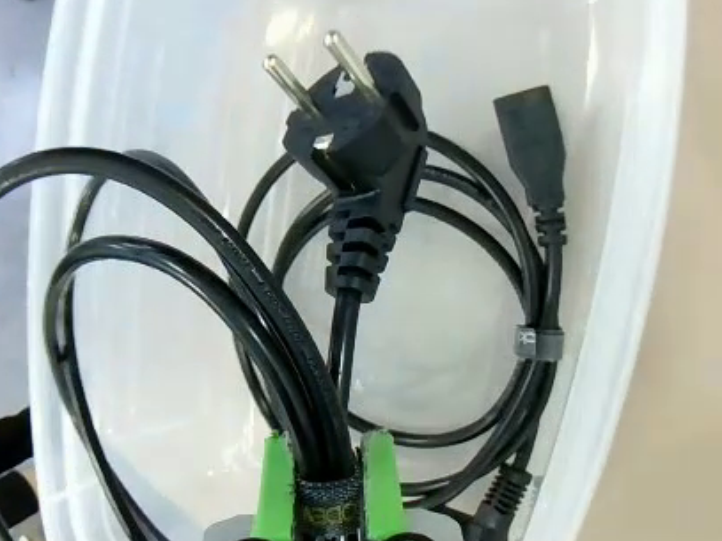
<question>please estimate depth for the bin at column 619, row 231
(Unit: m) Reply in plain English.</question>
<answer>Looking through the camera, the bin at column 619, row 231 is about 0.163 m away.</answer>
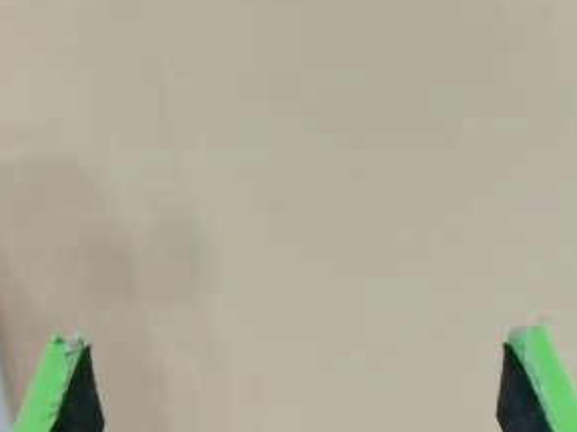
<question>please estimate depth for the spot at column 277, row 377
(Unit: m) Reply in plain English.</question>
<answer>Looking through the camera, the spot at column 277, row 377 is about 0.433 m away.</answer>
